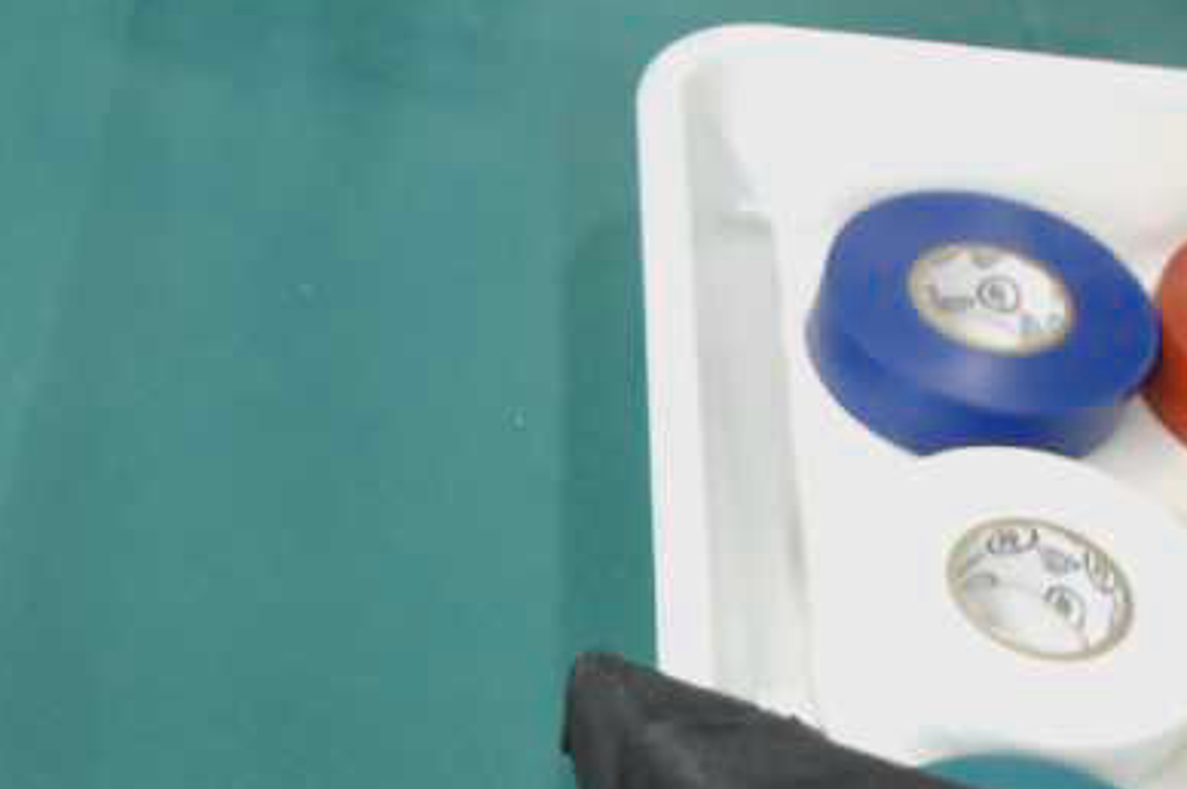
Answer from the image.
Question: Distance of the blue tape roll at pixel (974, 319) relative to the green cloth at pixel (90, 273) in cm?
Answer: 20.1 centimeters.

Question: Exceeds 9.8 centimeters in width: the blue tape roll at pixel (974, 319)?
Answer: Nope.

